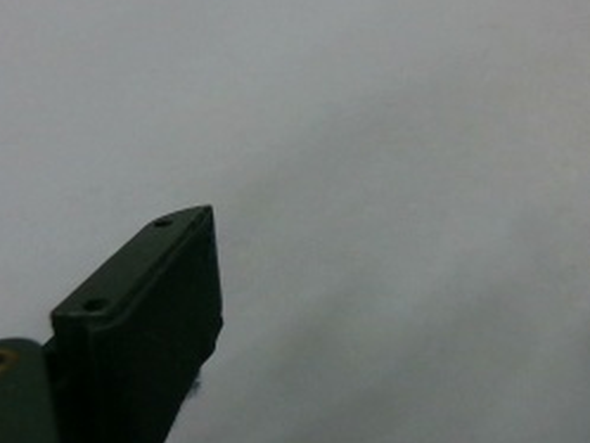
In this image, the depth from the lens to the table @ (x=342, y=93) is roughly one hundred fifty-two millimetres.
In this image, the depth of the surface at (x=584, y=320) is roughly one hundred nine millimetres.
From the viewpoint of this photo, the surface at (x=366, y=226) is one hundred thirty-one millimetres away.
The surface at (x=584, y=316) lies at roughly one hundred nine millimetres from the camera.
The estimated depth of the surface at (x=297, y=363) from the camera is one hundred twenty-one millimetres.
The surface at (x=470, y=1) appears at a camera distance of one hundred fifty-seven millimetres.
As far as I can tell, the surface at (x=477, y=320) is one hundred fourteen millimetres from the camera.
